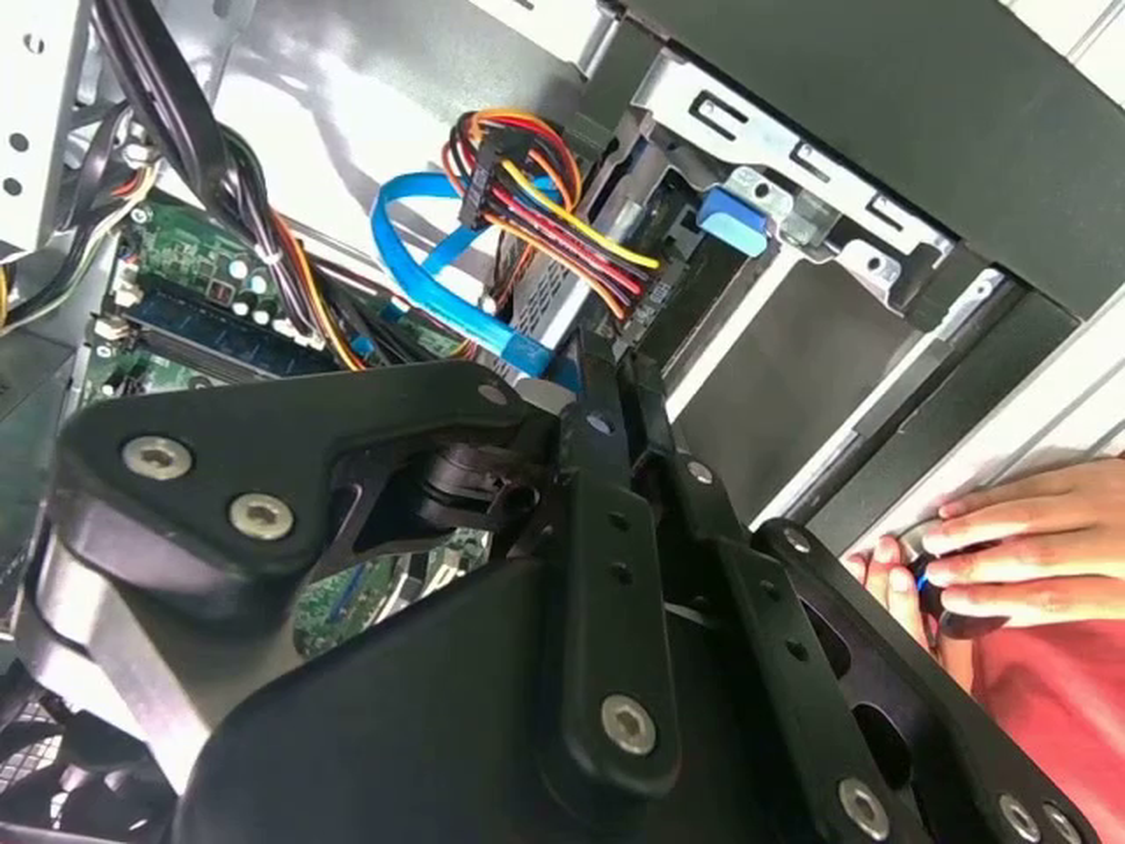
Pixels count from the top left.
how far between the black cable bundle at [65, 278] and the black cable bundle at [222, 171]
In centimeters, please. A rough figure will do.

16

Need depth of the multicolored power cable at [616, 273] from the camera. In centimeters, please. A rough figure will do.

17

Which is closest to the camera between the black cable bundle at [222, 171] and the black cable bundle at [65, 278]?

black cable bundle at [222, 171]

